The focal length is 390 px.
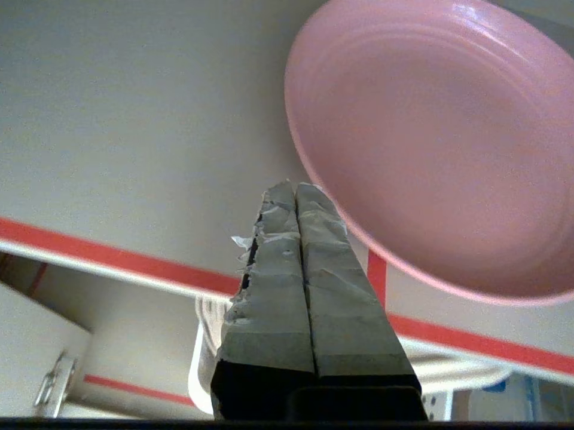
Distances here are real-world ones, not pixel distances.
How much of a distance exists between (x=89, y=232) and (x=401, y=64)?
0.667ft

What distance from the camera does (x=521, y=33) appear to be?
25.7 centimetres

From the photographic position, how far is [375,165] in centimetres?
20.9

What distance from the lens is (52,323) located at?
370mm

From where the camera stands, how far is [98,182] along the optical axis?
0.170 metres

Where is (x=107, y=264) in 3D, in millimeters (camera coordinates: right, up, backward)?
(-75, -21, -158)

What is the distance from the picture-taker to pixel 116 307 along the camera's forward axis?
0.528 metres

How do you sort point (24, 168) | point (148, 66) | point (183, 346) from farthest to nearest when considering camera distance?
1. point (183, 346)
2. point (148, 66)
3. point (24, 168)

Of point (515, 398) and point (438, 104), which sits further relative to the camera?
point (515, 398)

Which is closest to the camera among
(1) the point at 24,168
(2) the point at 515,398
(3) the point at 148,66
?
(1) the point at 24,168

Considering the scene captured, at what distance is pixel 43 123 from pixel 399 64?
7.97 inches

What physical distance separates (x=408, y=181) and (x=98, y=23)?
18.7cm

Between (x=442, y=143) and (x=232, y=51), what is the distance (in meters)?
0.130

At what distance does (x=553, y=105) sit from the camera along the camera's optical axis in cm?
25.1

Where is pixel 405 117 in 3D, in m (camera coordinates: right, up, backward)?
(0.069, 0.057, -0.230)

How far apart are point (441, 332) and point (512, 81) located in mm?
176

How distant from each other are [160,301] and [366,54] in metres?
0.440

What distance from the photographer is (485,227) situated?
0.206m

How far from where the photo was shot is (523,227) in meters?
0.209

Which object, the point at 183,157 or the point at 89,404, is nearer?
the point at 183,157

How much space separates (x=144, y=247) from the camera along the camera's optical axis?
0.539 ft

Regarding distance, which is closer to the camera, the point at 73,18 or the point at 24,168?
the point at 24,168

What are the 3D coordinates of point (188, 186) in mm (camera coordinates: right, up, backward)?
(-46, 13, -180)
